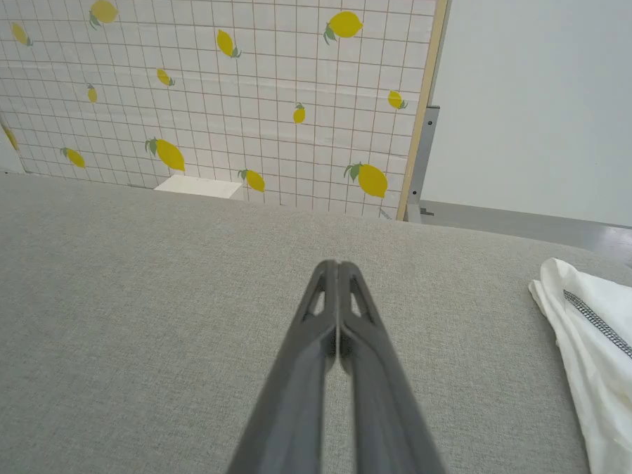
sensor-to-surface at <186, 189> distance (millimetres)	997
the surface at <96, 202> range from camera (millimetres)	461
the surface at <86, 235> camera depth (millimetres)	386
